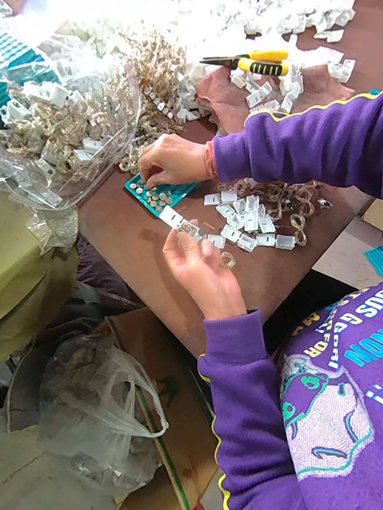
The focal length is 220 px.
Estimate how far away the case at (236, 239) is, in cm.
34.0
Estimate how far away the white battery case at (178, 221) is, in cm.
28.9
